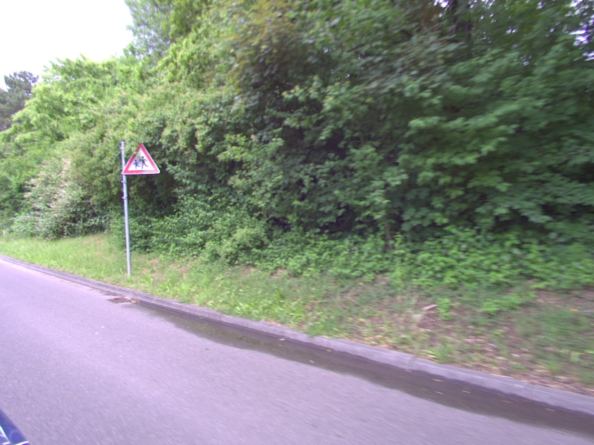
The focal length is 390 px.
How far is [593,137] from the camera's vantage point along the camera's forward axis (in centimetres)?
500

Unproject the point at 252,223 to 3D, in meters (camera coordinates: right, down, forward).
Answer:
(-0.90, 0.01, 7.89)

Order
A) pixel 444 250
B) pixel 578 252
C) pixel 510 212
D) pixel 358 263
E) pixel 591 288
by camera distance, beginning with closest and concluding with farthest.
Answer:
1. pixel 591 288
2. pixel 578 252
3. pixel 510 212
4. pixel 444 250
5. pixel 358 263

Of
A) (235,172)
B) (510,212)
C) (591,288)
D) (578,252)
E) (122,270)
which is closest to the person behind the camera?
(591,288)

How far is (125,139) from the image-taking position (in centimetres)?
914

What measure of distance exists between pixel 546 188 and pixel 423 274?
6.10 ft

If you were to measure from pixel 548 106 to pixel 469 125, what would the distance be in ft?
3.06

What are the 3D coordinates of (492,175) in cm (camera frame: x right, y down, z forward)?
(291, -69, 574)

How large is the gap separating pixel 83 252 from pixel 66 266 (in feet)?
5.21

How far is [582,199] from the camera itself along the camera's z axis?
466 centimetres

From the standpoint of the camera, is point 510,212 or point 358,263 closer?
point 510,212

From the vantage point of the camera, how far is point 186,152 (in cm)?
873

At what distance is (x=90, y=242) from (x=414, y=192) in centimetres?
1337

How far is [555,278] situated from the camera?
454cm

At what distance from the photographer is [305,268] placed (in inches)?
258

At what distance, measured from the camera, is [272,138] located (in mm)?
6578

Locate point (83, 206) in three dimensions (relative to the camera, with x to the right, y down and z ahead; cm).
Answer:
(-881, -64, 1591)

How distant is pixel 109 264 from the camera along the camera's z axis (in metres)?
10.3

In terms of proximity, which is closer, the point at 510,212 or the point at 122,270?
the point at 510,212

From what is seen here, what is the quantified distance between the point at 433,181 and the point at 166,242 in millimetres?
6788

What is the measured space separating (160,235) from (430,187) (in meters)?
6.91

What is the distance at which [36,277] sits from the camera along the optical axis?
1103 centimetres

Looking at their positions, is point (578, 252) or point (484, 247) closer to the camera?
point (578, 252)
